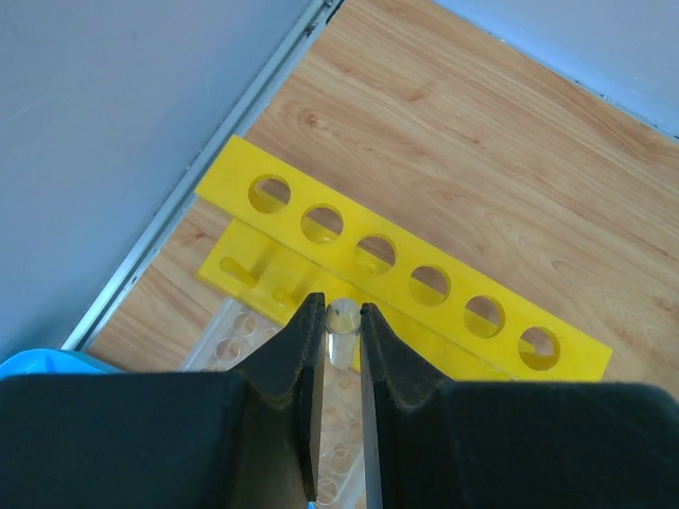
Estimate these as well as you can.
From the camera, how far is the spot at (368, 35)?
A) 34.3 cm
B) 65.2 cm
A)
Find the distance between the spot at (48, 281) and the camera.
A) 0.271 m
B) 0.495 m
A)
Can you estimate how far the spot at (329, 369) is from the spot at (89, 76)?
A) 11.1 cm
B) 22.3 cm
B)
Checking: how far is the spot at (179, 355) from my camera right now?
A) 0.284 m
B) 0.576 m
A)
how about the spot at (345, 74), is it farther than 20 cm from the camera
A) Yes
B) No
A)
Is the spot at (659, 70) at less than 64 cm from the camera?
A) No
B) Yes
B)
